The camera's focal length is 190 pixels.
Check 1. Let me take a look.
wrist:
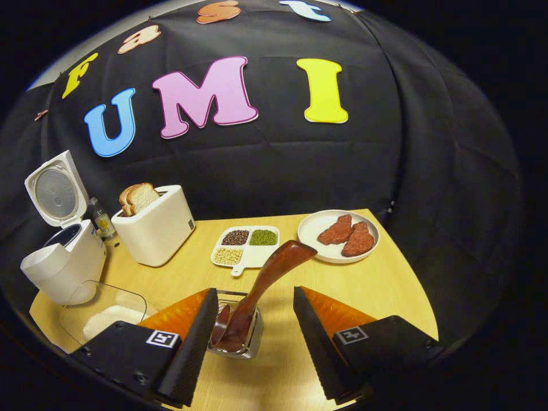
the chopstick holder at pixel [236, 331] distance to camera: 15 centimeters.
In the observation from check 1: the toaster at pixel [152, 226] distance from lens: 35 centimeters.
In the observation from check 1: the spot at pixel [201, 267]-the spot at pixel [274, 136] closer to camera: The spot at pixel [201, 267].
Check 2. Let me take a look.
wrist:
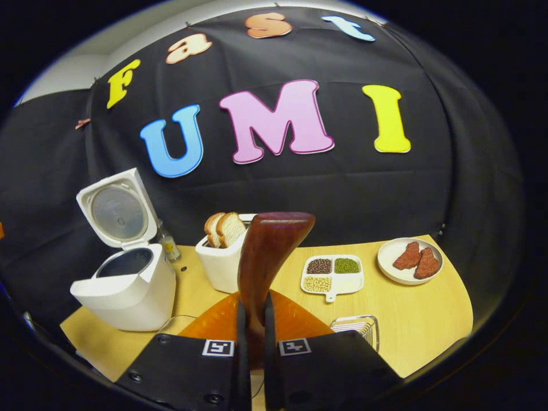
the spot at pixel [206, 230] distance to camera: 42 centimeters.
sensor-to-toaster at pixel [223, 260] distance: 37 centimeters.
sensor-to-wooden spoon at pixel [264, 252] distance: 9 centimeters.
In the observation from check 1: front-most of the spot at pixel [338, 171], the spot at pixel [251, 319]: The spot at pixel [251, 319].
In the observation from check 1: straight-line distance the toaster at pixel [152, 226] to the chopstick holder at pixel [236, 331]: 33 centimeters.
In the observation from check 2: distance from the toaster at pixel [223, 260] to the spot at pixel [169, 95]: 80 centimeters.
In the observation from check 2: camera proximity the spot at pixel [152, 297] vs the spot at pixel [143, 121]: The spot at pixel [152, 297].
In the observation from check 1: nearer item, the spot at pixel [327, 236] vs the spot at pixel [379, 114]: The spot at pixel [327, 236].
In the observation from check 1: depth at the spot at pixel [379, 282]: 28 centimeters.
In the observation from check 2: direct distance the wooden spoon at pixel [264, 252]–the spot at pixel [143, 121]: 94 centimeters.
